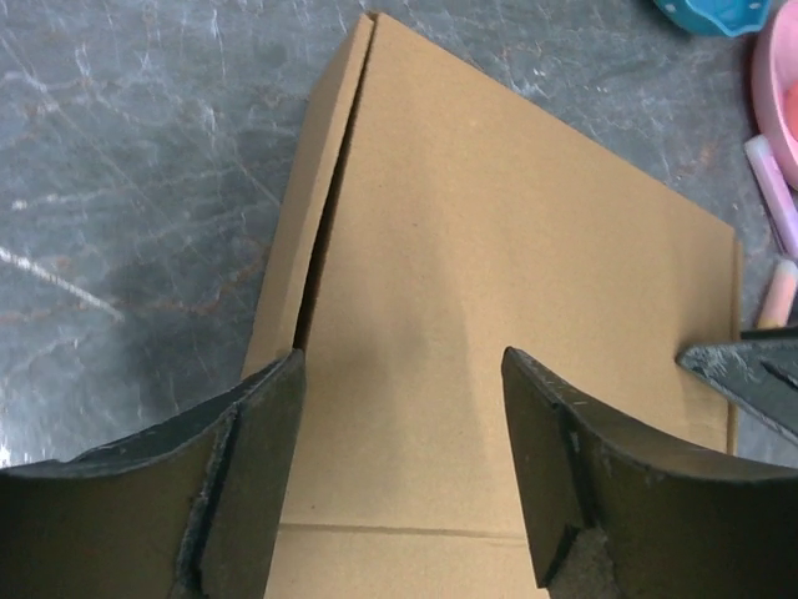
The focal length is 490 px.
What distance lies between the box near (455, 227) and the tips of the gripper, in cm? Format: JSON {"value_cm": 6.2}
